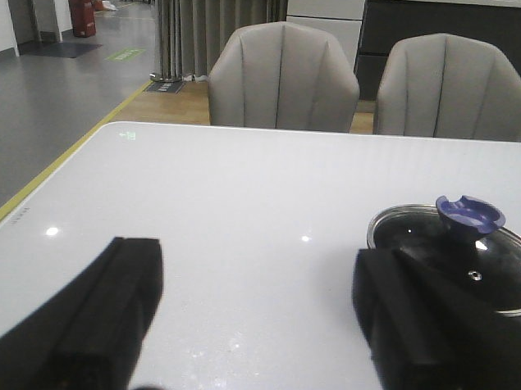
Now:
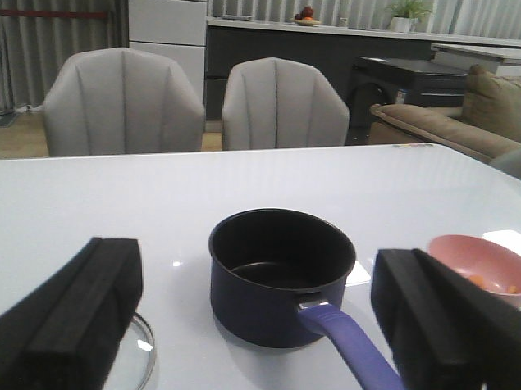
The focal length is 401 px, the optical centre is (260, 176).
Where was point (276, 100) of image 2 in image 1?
[442, 81]
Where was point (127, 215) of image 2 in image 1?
[278, 190]
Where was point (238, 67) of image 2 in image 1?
[401, 43]
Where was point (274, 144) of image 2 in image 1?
[432, 131]
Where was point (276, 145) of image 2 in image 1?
[434, 132]
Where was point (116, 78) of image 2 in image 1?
[275, 52]
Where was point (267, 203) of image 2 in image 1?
[425, 198]
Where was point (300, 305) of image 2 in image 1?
hidden
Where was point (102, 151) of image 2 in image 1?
[254, 124]
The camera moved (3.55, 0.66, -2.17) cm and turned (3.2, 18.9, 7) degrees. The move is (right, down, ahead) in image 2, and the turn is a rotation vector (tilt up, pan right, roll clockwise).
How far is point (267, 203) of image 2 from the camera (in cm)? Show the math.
In image 1: (425, 198)
Lens distortion: small
Without the rotation = (425, 198) rotated by (-3.2, -18.9, -7) degrees = (287, 207)
Parallax in x = 287 - 267 = 20 px
Pixels from centre = 287 - 260 = 27 px
Depth = (focal length · move right - pixels from centre · move ahead) / parallax = (401 · 3.55 - 27 · (-2.17)) / 20 = (1423.55 - (-58.59)) / 20 = 1482.14 / 20 = 74.1 cm
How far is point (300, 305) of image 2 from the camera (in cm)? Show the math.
In image 1: hidden, so can't triangulate
Estimated depth ≈ 39.2 cm
